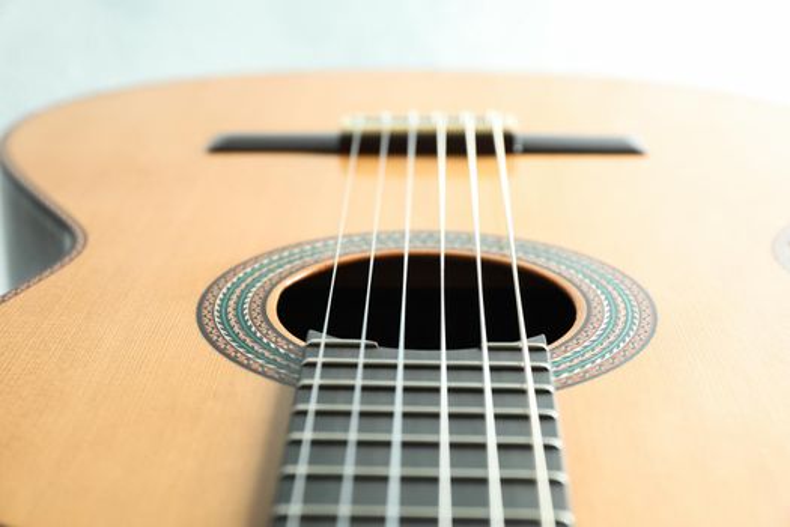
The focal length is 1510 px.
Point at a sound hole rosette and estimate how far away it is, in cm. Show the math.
Position in the image: (572, 354)
Edges: (202, 300), (653, 304)
Apparent span = sqrt((653 - 202)^2 + (304 - 300)^2) = 451 px
Physical span ≈ 12.0 cm
Depth = focal length * physical span / apparent span = 1510 * 12.0 / 451 = 40.2 cm
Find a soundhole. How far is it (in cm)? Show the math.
Position in the image: (428, 301)
Edges: (277, 301), (575, 307)
Apparent span = sqrt((575 - 277)^2 + (307 - 301)^2) = 298 px
Physical span ≈ 8.8 cm
Depth = focal length * physical span / apparent span = 1510 * 8.8 / 298 = 44.6 cm
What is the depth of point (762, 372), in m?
0.372
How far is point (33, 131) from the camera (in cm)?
55.6
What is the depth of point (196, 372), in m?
0.370
